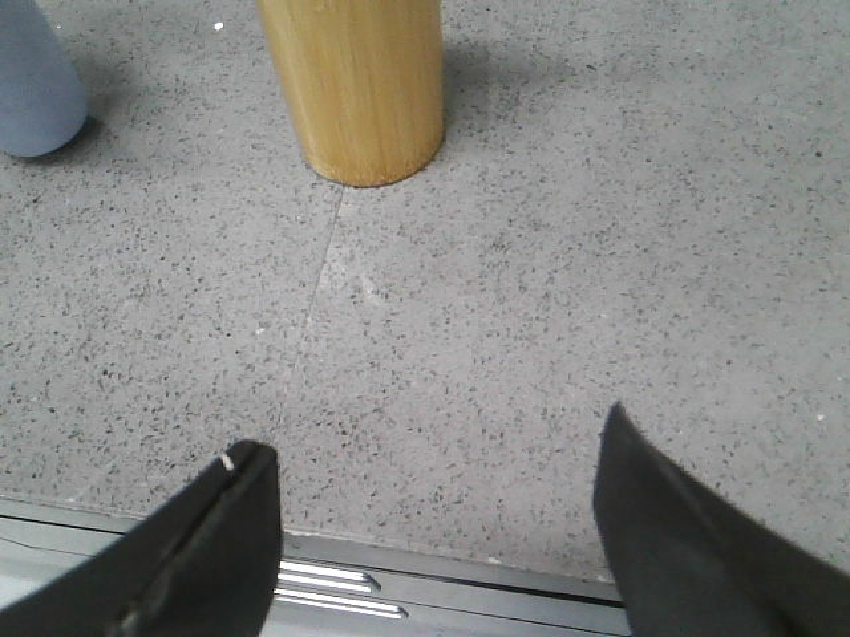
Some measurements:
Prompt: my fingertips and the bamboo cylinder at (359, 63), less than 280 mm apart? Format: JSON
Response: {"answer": true}

